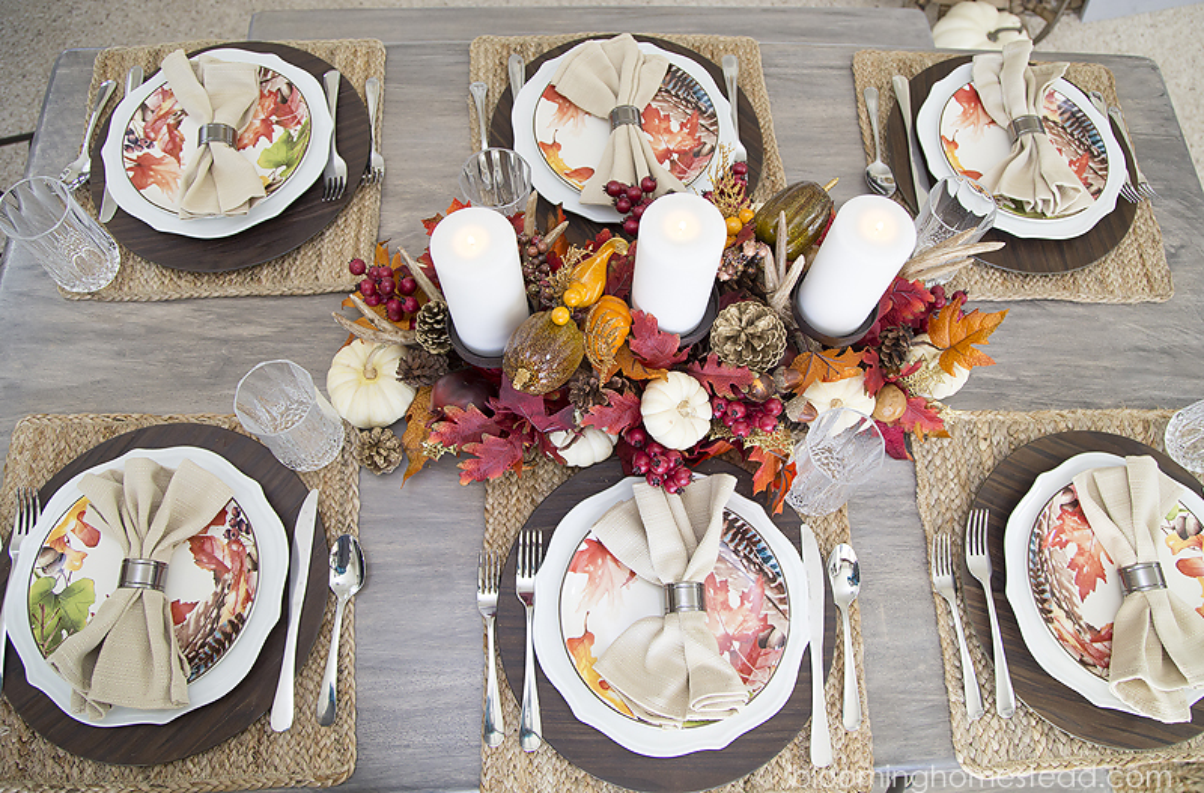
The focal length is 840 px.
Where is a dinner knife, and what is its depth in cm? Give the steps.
Pixel: (816, 647)
Endpoints: (810, 527), (822, 765)
Apparent size = √((822 - 810)² + (765 - 527)²) = 238 px
Actual size ≈ 23.3 cm
Depth = focal length × actual size / apparent size = 840 × 23.3 / 238 = 82.2 cm
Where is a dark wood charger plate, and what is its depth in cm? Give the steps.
Pixel: (267, 230)
Endpoints: (140, 255), (366, 122)
Apparent size = √((366 - 140)² + (255 - 122)²) = 262 px
Actual size ≈ 30.3 cm
Depth = focal length × actual size / apparent size = 840 × 30.3 / 262 = 97.1 cm
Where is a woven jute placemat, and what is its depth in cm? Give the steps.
Pixel: (998, 285)
Endpoints: (857, 53), (1167, 300)
Apparent size = √((1167 - 857)² + (300 - 53)²) = 396 px
Actual size ≈ 47.6 cm
Depth = focal length × actual size / apparent size = 840 × 47.6 / 396 = 101.0 cm
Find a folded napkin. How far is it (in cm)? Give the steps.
Pixel: (136, 614)
Endpoints: (100, 717), (160, 467)
Apparent size = √((160 - 100)² + (717 - 467)²) = 257 px
Actual size ≈ 23.7 cm
Depth = focal length × actual size / apparent size = 840 × 23.7 / 257 = 77.5 cm
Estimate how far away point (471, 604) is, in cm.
85.1
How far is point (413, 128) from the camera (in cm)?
107.7
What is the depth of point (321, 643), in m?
0.827
